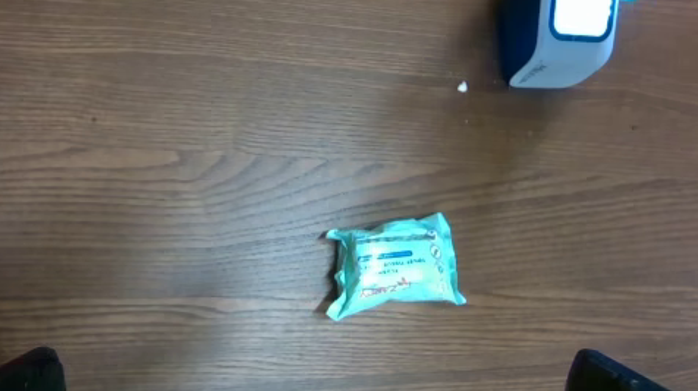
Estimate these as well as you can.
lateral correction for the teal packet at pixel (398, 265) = right
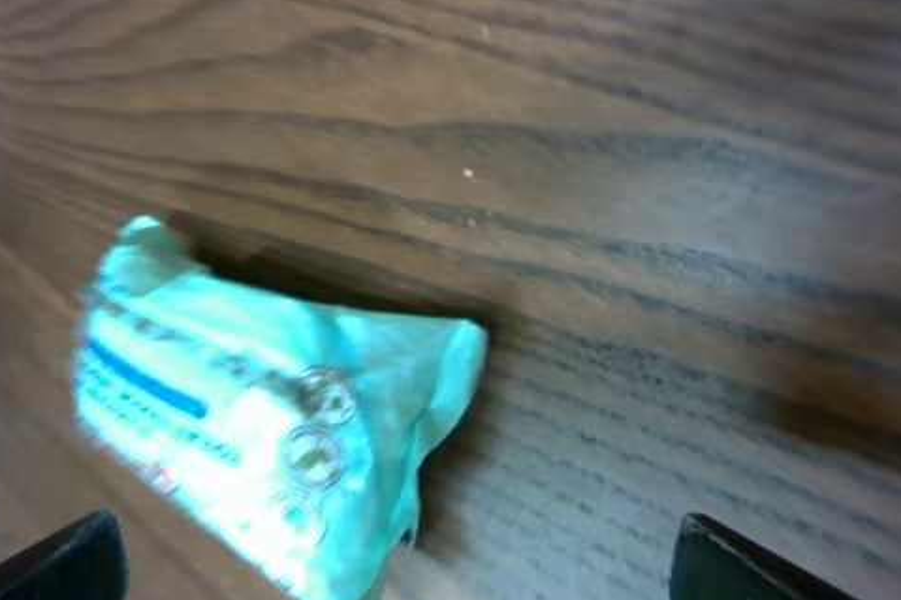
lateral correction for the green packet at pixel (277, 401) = left
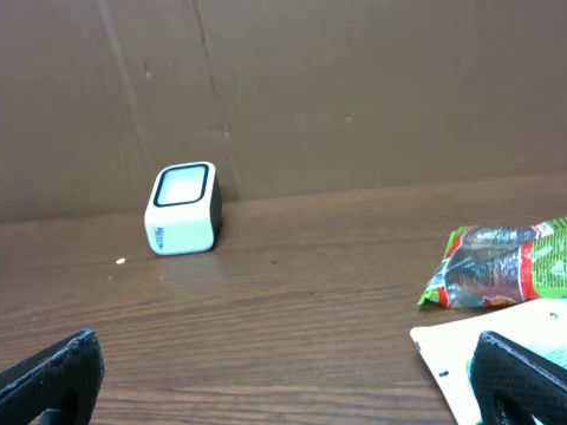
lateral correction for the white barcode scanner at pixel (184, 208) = left
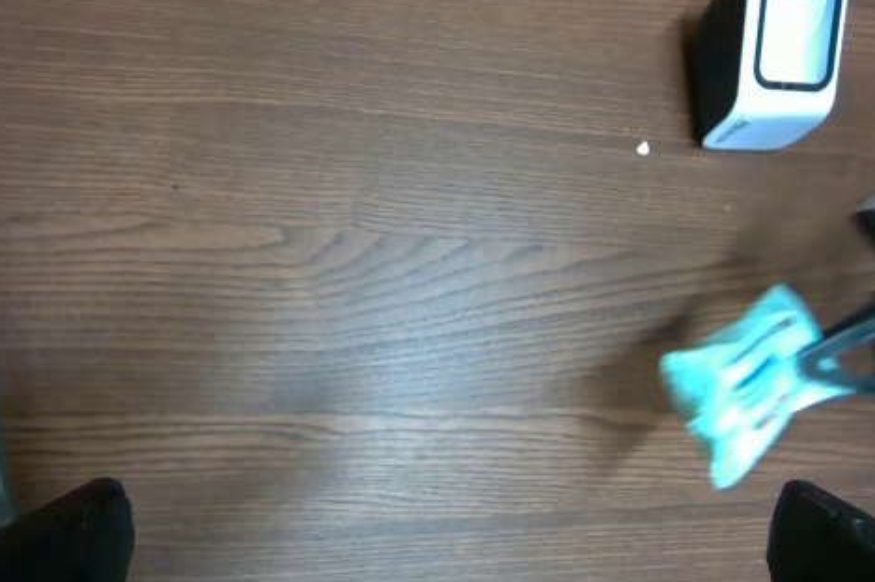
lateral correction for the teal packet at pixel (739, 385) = right
